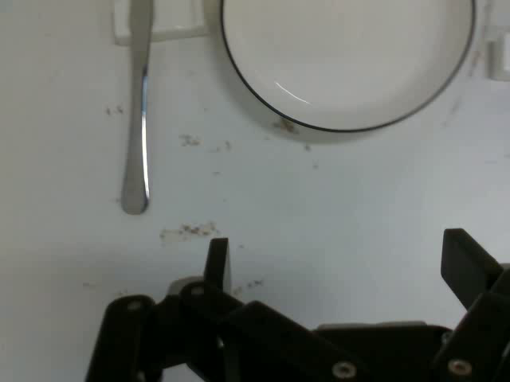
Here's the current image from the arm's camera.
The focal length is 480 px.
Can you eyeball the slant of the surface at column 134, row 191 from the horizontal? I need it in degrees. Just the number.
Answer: 6
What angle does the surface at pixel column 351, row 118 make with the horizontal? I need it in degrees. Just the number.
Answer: 30
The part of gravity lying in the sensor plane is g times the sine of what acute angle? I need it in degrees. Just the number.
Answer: 8
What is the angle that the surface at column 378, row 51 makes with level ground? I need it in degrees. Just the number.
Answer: 1
